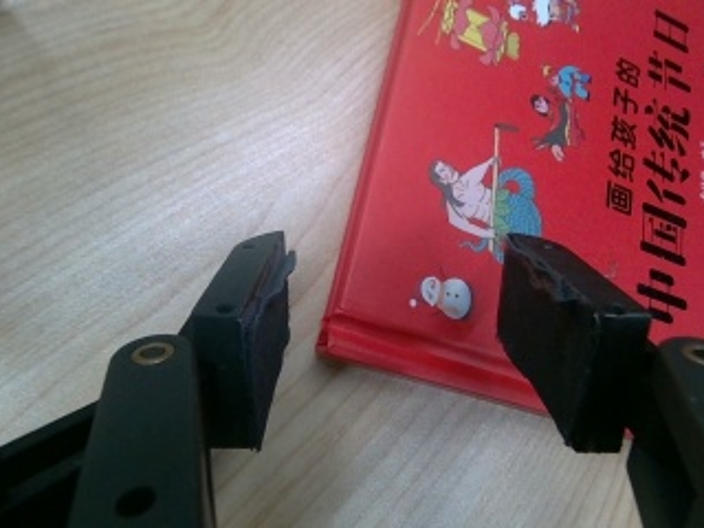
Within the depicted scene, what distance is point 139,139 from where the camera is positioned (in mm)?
111

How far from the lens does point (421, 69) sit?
0.416 ft

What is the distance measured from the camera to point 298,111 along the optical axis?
0.125 meters

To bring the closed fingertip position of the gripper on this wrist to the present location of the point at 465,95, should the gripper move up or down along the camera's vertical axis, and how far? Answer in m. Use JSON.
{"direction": "up", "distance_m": 0.047}

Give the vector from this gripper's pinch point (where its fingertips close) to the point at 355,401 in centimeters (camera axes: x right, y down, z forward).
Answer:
(-0.8, 3.0, 0.1)

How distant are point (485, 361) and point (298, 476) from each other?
0.050 metres

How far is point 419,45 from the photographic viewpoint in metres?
0.128

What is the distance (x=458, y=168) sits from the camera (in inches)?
4.85

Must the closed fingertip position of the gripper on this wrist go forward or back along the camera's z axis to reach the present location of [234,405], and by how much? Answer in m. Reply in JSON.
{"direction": "back", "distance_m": 0.040}

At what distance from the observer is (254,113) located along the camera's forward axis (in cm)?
12.1

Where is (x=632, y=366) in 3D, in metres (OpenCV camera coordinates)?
(0.040, 0.015, 0.068)

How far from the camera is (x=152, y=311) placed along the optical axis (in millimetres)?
103

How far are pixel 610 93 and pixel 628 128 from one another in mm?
12

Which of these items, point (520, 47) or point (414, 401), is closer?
point (414, 401)

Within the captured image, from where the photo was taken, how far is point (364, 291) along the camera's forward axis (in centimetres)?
10.8

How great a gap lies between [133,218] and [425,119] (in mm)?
75

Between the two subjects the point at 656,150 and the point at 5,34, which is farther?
the point at 656,150

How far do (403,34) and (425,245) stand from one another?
0.195 feet

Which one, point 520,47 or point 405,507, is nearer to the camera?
point 405,507

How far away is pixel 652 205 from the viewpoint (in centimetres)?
14.2

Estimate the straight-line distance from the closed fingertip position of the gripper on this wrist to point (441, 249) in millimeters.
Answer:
15

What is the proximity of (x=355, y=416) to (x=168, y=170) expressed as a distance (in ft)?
0.237

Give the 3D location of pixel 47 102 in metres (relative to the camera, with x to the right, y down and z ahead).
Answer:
(-0.069, -0.036, 0.106)

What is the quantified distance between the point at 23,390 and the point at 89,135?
5.6 centimetres

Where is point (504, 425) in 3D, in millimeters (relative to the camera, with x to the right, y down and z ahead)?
(39, 42, 123)
